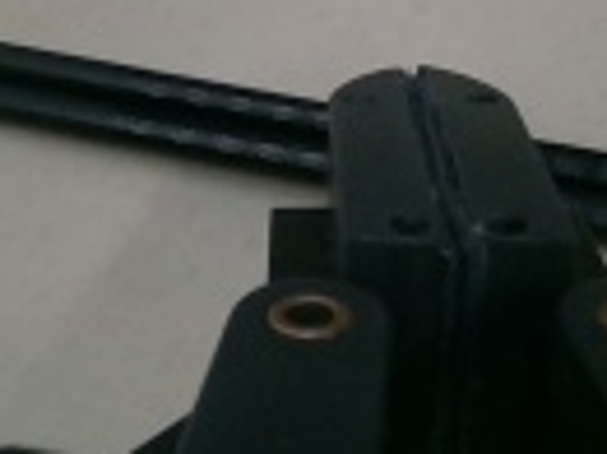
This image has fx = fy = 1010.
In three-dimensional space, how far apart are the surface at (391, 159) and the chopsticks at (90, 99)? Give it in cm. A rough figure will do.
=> 5 centimetres.
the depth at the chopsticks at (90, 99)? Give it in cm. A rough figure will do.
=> 12 centimetres.
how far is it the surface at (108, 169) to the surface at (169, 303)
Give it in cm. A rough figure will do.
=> 2 centimetres.
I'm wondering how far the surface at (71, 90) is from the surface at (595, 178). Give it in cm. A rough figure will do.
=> 6 centimetres.
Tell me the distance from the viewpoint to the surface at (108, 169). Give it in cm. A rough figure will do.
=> 12 centimetres.
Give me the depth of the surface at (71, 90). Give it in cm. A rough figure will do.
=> 12 centimetres.
